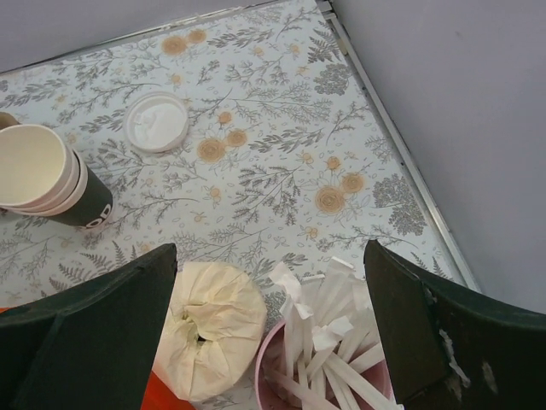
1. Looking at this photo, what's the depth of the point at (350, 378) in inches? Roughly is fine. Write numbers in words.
Ten inches
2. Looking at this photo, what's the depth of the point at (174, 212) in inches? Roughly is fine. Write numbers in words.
Eighteen inches
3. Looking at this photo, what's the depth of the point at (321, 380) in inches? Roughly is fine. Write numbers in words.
Eleven inches
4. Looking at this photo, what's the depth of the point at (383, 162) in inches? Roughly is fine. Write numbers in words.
Nineteen inches
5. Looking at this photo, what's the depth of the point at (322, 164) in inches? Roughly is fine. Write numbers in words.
Nineteen inches
